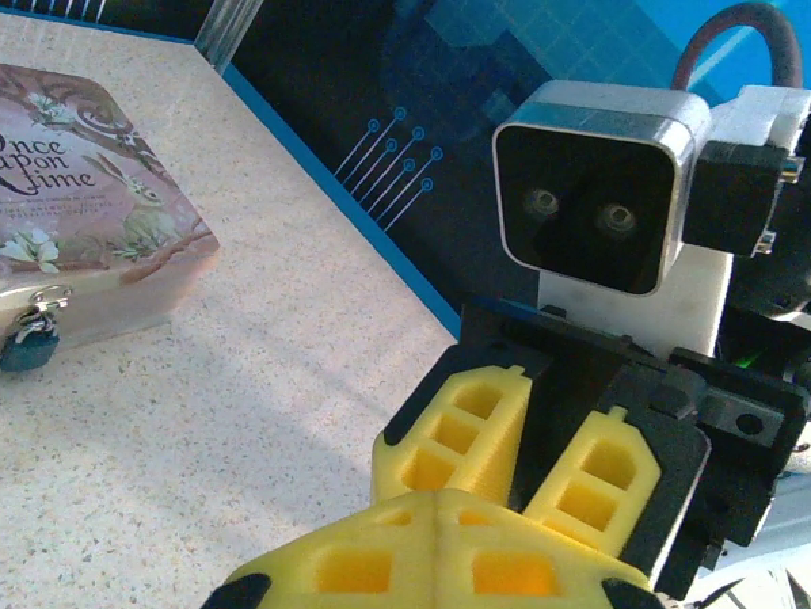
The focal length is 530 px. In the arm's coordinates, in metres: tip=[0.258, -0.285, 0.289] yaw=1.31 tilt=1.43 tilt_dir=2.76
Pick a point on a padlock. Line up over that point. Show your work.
Padlock: at (25, 349)
Where the gripper would land: below the image
Offset right in the image ≈ -0.111 m
Offset up in the image ≈ 0.172 m
Image right, in the arm's axes = (cos(yaw), sin(yaw)) = (cos(1.31), sin(1.31)) = (0.258, 0.966)
Image up, in the arm's axes = (-sin(yaw), cos(yaw)) = (-0.966, 0.258)
Move = offset right × image right + offset up × image up = -0.111 × (0.258, 0.966) + 0.172 × (-0.966, 0.258) = (-0.195, -0.063) m
Goal = tip + move = (0.258, -0.285) + (-0.195, -0.063) = (0.063, -0.348) m
Length of the move = √((-0.195)² + (-0.063)²) = 0.205 m
Lined up before the move (within 0.02 m)? 0.205 ≥ 0.02, so no
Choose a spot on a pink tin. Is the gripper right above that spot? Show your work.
Pink tin: at (88, 204)
Where the gripper would land: below the image
Offset right in the image ≈ -0.133 m
Offset up in the image ≈ 0.250 m
Image right, in the arm's axes = (cos(yaw), sin(yaw)) = (cos(1.31), sin(1.31)) = (0.258, 0.966)
Image up, in the arm's axes = (-sin(yaw), cos(yaw)) = (-0.966, 0.258)
Move = offset right × image right + offset up × image up = -0.133 × (0.258, 0.966) + 0.250 × (-0.966, 0.258) = (-0.276, -0.064) m
Goal = tip + move = (0.258, -0.285) + (-0.276, -0.064) = (-0.018, -0.349) m
Length of the move = √((-0.276)² + (-0.064)²) = 0.283 m
Lined up (within 0.02 m)? 0.283 ≥ 0.02, so no
